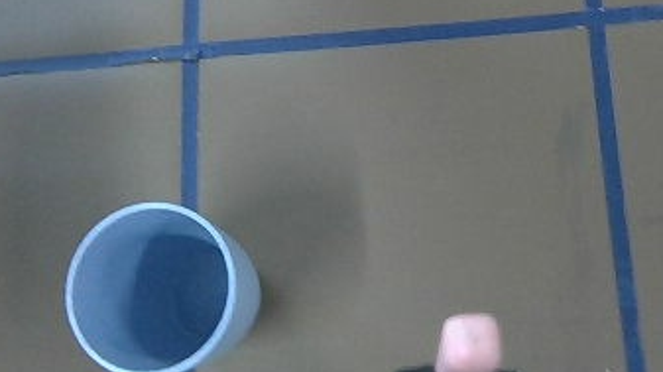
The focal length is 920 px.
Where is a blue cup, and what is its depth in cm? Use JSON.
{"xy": [160, 284], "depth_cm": 50.8}
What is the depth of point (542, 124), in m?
0.522
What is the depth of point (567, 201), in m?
0.510
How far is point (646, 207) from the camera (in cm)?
50.5
